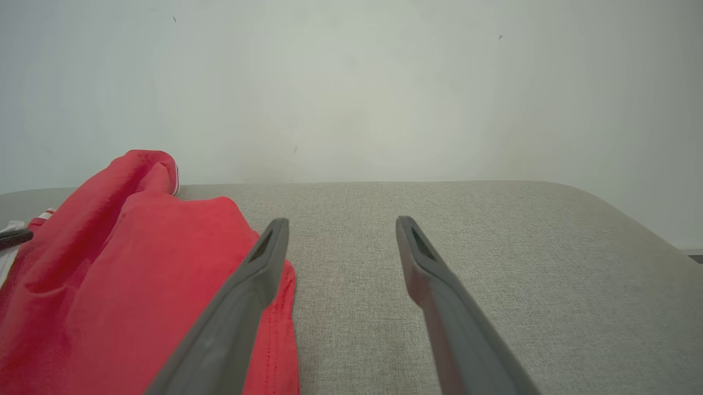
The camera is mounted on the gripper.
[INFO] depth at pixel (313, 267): 23.8 cm.
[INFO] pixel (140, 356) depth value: 15.6 cm.
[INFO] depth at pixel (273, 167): 57.9 cm.
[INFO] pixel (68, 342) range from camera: 17.1 cm.
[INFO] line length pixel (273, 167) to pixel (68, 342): 45.3 cm.
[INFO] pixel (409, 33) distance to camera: 45.1 cm.
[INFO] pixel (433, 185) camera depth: 39.8 cm.
